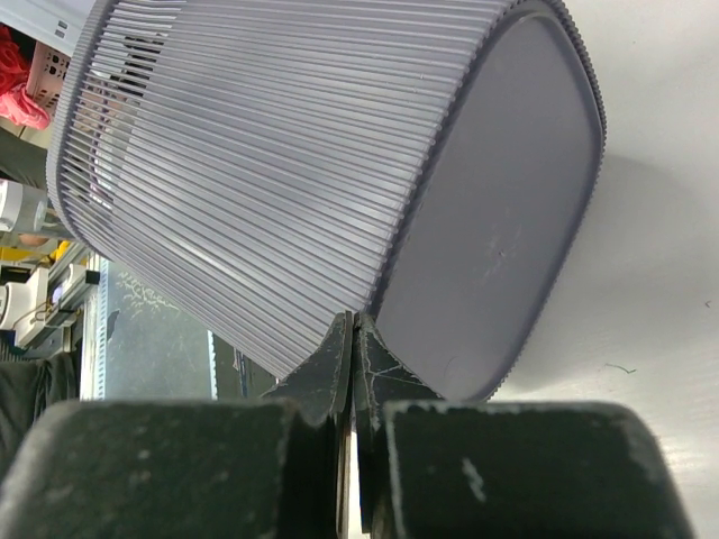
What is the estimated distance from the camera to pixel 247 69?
0.21 metres

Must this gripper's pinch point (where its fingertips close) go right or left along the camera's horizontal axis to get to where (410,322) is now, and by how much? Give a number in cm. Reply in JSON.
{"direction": "right", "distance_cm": 2.2}

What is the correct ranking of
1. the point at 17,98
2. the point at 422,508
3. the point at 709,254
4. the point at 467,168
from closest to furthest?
the point at 422,508 < the point at 467,168 < the point at 709,254 < the point at 17,98

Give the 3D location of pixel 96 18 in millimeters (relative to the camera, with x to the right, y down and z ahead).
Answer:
(-163, -156, 268)

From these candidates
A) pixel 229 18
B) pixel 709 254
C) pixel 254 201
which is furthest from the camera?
pixel 709 254

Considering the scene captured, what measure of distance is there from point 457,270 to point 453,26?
3.53 inches

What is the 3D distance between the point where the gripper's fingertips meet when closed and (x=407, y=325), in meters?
0.03

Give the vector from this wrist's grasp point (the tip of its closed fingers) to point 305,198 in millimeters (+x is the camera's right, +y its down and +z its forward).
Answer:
(-20, -46, 24)

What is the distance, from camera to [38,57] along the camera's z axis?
2.709 ft

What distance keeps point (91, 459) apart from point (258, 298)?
0.15 m

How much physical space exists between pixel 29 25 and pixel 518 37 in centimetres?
54.7

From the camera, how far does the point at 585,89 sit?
0.19 meters

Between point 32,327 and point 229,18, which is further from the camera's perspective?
point 32,327

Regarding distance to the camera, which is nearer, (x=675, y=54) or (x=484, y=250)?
(x=484, y=250)

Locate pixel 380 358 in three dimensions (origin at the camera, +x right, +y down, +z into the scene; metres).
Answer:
(0.005, 0.020, 0.100)

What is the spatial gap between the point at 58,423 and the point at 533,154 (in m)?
0.19

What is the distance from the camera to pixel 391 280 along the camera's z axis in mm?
152

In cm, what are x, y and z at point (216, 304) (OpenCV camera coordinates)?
(-6.6, 1.6, 20.2)

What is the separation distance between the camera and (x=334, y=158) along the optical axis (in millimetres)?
169

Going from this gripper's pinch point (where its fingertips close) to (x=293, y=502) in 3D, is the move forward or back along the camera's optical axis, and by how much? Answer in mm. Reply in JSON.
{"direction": "back", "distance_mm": 114}

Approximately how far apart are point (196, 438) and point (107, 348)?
89.3cm

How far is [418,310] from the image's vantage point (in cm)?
17.1

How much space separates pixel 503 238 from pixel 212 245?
13.1 cm

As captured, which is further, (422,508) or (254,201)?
(254,201)

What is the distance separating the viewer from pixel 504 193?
0.597ft

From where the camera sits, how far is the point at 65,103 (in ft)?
0.88

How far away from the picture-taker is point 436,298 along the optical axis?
177 mm
